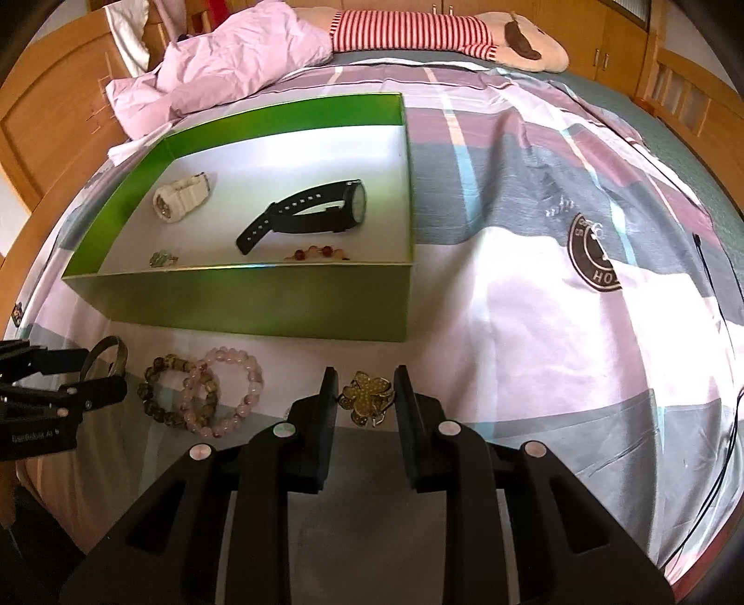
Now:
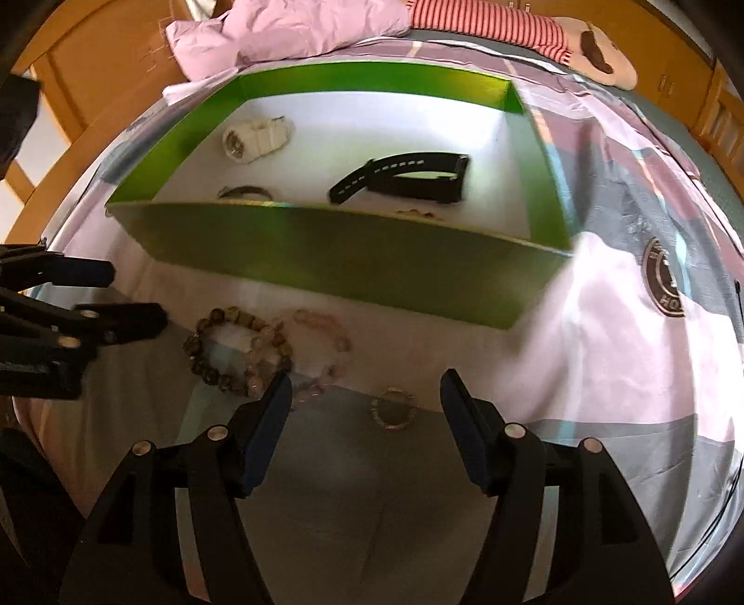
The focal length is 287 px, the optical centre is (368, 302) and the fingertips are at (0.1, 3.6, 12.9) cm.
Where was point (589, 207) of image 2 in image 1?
[494, 201]
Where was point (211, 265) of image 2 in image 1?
[152, 321]
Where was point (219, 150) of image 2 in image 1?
[152, 211]
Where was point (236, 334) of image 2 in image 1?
[175, 377]
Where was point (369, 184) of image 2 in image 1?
[273, 226]
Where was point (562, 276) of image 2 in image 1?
[462, 277]
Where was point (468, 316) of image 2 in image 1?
[362, 336]
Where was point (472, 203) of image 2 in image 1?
[368, 224]
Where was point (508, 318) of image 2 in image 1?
[397, 332]
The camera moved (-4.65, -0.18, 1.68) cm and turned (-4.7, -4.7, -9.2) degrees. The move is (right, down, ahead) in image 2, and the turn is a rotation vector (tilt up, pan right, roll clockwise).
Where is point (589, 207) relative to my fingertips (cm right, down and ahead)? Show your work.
Match in image 1: (494, 201)
Lens distortion: too large to triangulate
Depth ≈ 16.6 cm
Right of the camera ≈ 17.4 cm
Down from the camera ≈ -7.5 cm
Offset = (right, down, depth) − fingertips = (17.4, -7.5, 16.6) − (0.1, 3.6, 12.9) = (17.3, -11.1, 3.7) cm
Between the fingers? no
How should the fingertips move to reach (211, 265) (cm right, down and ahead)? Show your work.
Match in image 1: (152, 321)
Lens distortion: too large to triangulate
Depth ≈ 17.1 cm
Right of the camera ≈ -10.5 cm
Down from the camera ≈ -2.5 cm
Offset = (right, down, depth) − fingertips = (-10.5, -2.5, 17.1) − (0.1, 3.6, 12.9) = (-10.6, -6.1, 4.2) cm
Between the fingers? no
